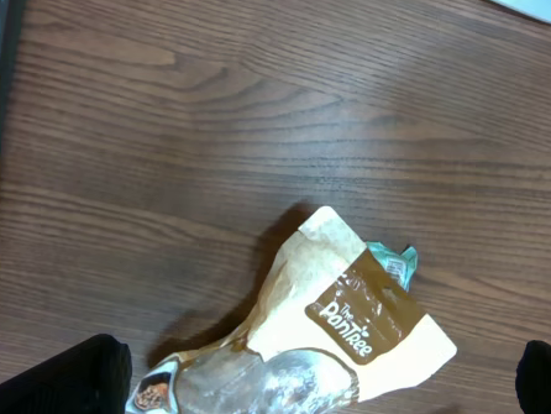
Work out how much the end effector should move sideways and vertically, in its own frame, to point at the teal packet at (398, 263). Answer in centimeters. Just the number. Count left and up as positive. (-6.5, -10.8)
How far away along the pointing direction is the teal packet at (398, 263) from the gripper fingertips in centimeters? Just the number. 20.9
